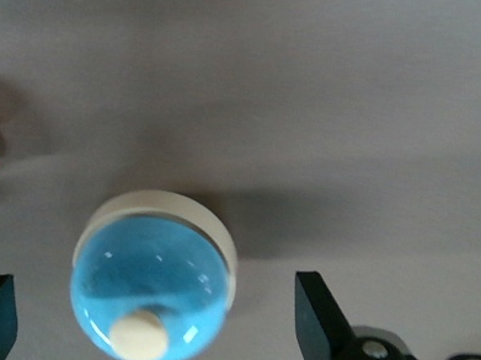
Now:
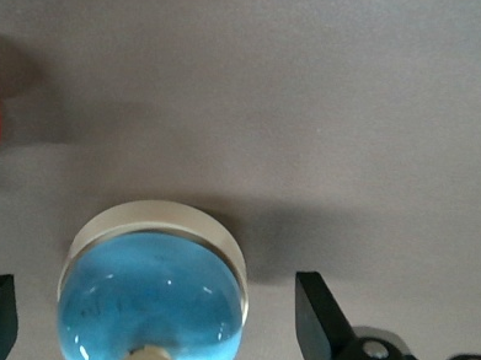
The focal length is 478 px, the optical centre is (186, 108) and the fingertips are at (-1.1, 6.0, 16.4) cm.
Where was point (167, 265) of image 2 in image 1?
[155, 242]
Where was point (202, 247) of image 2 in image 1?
[186, 228]
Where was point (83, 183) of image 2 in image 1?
[82, 184]
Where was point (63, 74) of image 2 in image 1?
[48, 97]
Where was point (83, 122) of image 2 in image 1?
[72, 134]
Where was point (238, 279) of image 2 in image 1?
[221, 254]
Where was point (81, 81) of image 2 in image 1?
[66, 101]
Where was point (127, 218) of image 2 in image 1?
[119, 206]
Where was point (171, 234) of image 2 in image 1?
[158, 217]
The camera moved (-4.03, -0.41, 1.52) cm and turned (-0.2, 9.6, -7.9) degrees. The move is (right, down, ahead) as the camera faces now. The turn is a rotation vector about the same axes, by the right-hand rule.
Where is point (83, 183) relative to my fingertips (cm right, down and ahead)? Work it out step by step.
Match in image 1: (82, 184)
Lens distortion: small
Without the rotation = (82, 184) rotated by (0.2, -9.6, 7.9) degrees = (-16, 165)
Shift in x = -16 − 83 = -99 px
Pixels from centre = -16 − 186 = -202 px
Depth = (focal length × move right − pixels from centre × move ahead) / shift = (478 × (-4.03) − (-202) × 1.52) / (-99) = (-1926.34 − (-307.04)) / (-99) = -1619.3 / (-99) = 16.4 cm
Right of the camera = (x − centre x) × depth / focal length = (83 − 186) × 16.4 / 478 = -3.5 cm
Down from the camera = (y − centre y) × depth / focal length = (183 − 108) × 16.4 / 478 = 2.6 cm
From the fingertips = (right, down, depth) − fingertips = (-3.5, 2.6, 16.4) − (-1.1, 6.0, 16.4) = (-2.4, -3.4, 0.0) cm
If I closed now, would that point be between the fingertips? no
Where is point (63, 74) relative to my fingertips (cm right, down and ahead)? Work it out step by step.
Match in image 1: (48, 97)
Lens distortion: small
Without the rotation = (48, 97) rotated by (0.2, -9.6, 7.9) degrees = (-41, 69)
Shift in x = -41 − 63 = -104 px
Pixels from centre = -41 − 186 = -227 px
Depth = (focal length × move right − pixels from centre × move ahead) / shift = (478 × (-4.03) − (-227) × 1.52) / (-104) = (-1926.34 − (-345.04)) / (-104) = -1581.3 / (-104) = 15.2 cm
Right of the camera = (x − centre x) × depth / focal length = (63 − 186) × 15.2 / 478 = -3.9 cm
Down from the camera = (y − centre y) × depth / focal length = (74 − 108) × 15.2 / 478 = -1.1 cm
From the fingertips = (right, down, depth) − fingertips = (-3.9, -1.1, 15.2) − (-1.1, 6.0, 16.4) = (-2.8, -7.1, -1.2) cm
If I closed now, would that point be between the fingertips? no
